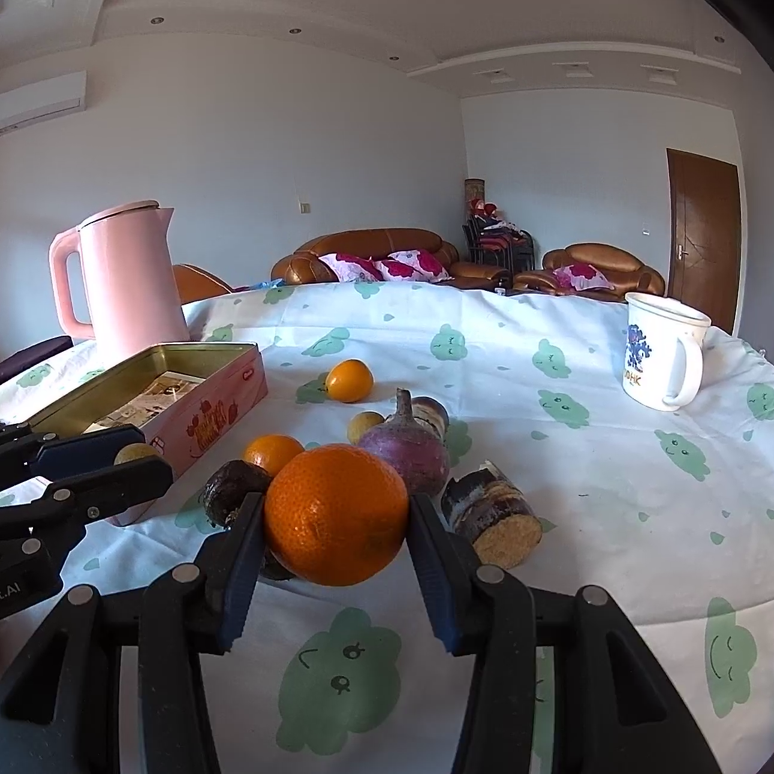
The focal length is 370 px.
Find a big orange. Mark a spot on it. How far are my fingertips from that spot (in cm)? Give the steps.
Where the fingertips would meet: pixel (338, 509), depth ~ 12.9 cm
Big orange: pixel (335, 507), depth ~ 9.9 cm
Ahead = object depth - fingertip depth = 9.9 - 12.9 = -3.0 cm
Right of the fingertips ~ -0.1 cm
Down from the fingertips ~ -0.9 cm
Total distance = sqrt(ahead**2 + right**2 + down**2) = sqrt((-3.0)**2 + (-0.1)**2 + (-0.9)**2) = 3.1 cm
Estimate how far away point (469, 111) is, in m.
3.344
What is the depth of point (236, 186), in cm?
237.0
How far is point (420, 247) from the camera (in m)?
3.251
